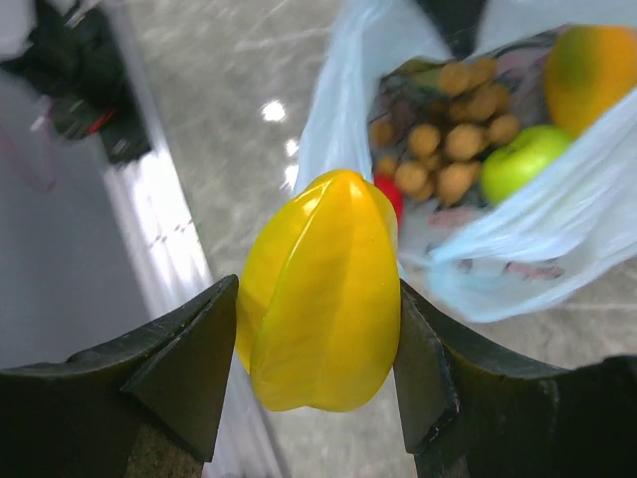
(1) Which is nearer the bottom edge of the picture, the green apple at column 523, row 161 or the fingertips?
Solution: the fingertips
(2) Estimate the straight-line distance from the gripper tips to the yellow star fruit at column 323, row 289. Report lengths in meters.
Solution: approximately 0.033 meters
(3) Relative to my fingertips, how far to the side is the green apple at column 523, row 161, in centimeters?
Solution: right by 16.0 centimeters
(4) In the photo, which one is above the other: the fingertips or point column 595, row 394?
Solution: the fingertips
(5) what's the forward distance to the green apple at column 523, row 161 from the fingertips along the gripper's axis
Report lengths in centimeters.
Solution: approximately 16.3 centimeters
